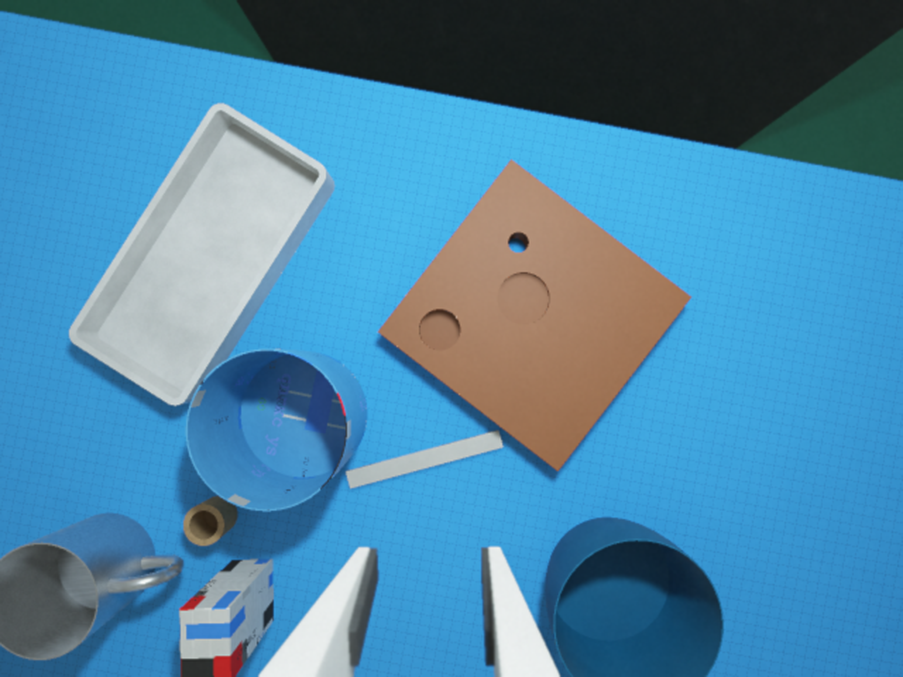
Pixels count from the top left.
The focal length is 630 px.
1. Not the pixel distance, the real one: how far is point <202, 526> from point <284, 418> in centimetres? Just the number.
10.8
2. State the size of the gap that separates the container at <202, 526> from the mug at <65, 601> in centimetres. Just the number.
1.5
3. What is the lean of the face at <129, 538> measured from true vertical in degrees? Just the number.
1
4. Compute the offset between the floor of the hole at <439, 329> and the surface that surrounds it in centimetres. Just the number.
1.3
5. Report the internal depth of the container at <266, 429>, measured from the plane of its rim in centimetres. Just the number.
10.1
